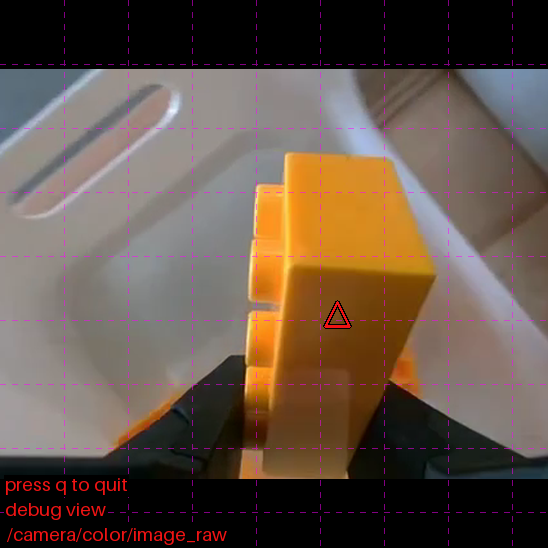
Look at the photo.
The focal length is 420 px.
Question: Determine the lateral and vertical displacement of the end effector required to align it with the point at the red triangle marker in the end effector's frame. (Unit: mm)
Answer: Right: 2 mm / up: 32 mm

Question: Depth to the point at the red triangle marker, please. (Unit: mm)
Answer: 63 mm

